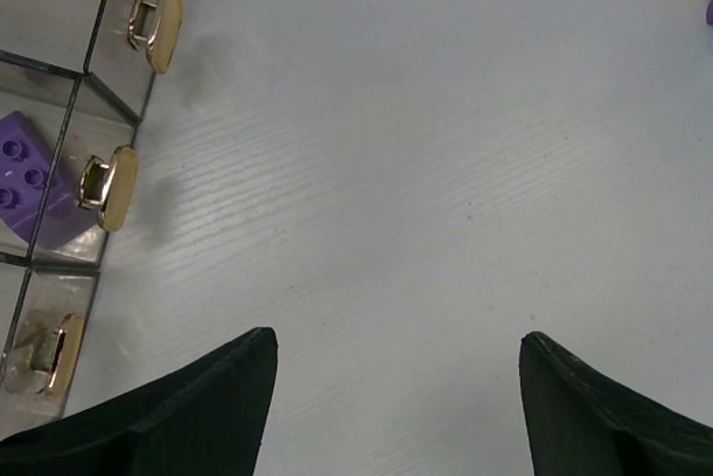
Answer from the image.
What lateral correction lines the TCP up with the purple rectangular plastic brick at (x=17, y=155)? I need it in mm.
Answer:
Left 176mm
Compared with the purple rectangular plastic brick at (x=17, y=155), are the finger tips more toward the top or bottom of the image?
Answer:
Bottom
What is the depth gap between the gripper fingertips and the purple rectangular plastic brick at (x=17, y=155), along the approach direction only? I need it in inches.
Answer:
4.5in
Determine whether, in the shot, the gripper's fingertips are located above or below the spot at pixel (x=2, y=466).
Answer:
Above
